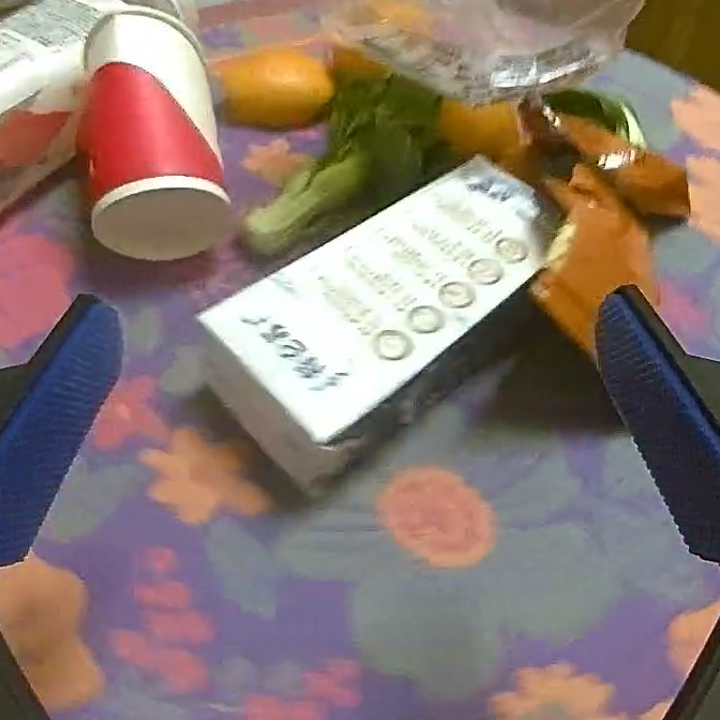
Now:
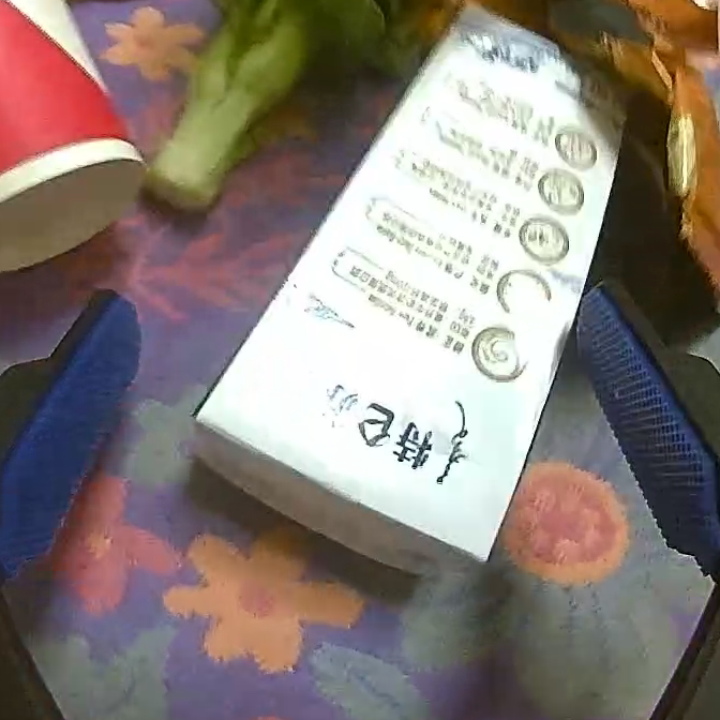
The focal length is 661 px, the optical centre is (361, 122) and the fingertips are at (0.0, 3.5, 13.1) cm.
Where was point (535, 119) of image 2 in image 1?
[486, 228]
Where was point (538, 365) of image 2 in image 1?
[417, 359]
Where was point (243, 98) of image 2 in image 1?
[312, 194]
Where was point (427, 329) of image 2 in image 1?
[351, 318]
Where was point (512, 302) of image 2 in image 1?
[416, 322]
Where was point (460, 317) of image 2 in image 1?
[375, 318]
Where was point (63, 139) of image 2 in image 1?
[184, 174]
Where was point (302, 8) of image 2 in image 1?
[367, 147]
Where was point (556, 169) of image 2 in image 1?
[488, 259]
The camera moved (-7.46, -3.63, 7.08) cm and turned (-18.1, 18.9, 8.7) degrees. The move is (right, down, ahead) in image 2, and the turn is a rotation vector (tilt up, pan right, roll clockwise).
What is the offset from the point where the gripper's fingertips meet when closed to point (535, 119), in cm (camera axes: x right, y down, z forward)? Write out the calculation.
Match in image 1: (486, 228)
Lens distortion: small
With the camera's turn undone = (486, 228) rotated by (18.1, -18.9, -8.7) degrees = (263, 13)
Parallax in x = 263 - 535 = -272 px
Pixels from centre = 263 - 361 = -98 px
Depth = (focal length * move right - pixels from centre * move ahead) / parallax = (661 * (-7.46) - (-98) * 7.08) / (-272) = (-4931.06 - (-693.84)) / (-272) = -4237.22 / (-272) = 15.6 cm
Right of the camera = (x - centre x) * depth / focal length = (535 - 361) * 15.6 / 661 = 4.1 cm
Down from the camera = (y - centre y) * depth / focal length = (119 - 122) * 15.6 / 661 = -0.1 cm
From the fingertips = (right, down, depth) - fingertips = (4.1, -0.1, 15.6) - (0.0, 3.5, 13.1) = (4.1, -3.6, 2.5) cm
Would the fingertips close on that exact spot? no
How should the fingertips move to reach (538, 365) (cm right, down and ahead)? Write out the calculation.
Match in image 1: (417, 359)
Lens distortion: noticeable, but triangulation still works here
With the camera's turn undone = (417, 359) rotated by (18.1, -18.9, -8.7) degrees = (216, 148)
Parallax in x = 216 - 538 = -322 px
Pixels from centre = 216 - 361 = -145 px
Depth = (focal length * move right - pixels from centre * move ahead) / parallax = (661 * (-7.46) - (-145) * 7.08) / (-322) = (-4931.06 - (-1026.6)) / (-322) = -3904.46 / (-322) = 12.1 cm
Right of the camera ≈ 3.5 cm
Down from the camera ≈ 4.8 cm
From the fingertips = (right, down, depth) - fingertips = (3.5, 4.8, 12.1) - (0.0, 3.5, 13.1) = (3.5, 1.3, -1.0) cm
Would the fingertips close on that exact spot? maybe
